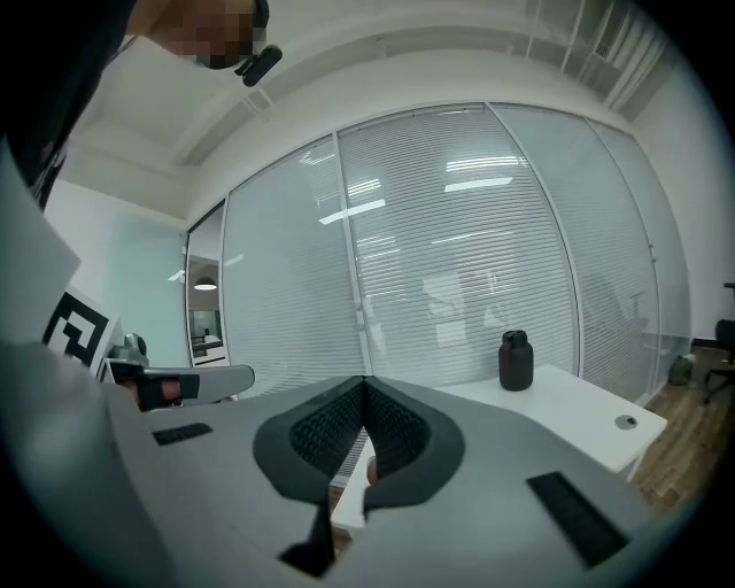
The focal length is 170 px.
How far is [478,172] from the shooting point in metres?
0.694

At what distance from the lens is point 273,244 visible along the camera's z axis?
3.336 feet

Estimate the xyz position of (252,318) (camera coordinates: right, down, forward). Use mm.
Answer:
(-776, 185, 1028)

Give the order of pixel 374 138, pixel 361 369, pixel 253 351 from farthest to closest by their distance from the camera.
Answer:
pixel 253 351
pixel 374 138
pixel 361 369

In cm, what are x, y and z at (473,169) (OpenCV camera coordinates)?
(54.1, -62.5, 70.2)

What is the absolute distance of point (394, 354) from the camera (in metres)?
0.764

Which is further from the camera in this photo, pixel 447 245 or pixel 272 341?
pixel 272 341

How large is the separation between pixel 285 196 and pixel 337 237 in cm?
55.0

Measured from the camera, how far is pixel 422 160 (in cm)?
78.5

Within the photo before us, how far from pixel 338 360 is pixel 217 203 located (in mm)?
1921

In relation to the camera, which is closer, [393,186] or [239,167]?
[393,186]

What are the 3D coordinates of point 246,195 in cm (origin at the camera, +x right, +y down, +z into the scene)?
(-102.4, -80.1, 117.5)

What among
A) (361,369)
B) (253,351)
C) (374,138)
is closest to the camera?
(361,369)

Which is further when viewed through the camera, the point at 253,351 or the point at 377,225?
the point at 253,351

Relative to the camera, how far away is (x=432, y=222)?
2.475ft

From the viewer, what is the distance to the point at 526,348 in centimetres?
46.9

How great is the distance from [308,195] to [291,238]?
0.952ft

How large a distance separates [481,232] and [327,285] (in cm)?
78.6

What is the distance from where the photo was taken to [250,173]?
1171 mm

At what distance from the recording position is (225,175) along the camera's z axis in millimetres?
1365

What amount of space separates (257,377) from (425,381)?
3.471ft

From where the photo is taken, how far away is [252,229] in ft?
3.606

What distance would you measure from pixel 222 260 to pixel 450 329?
169.6 cm
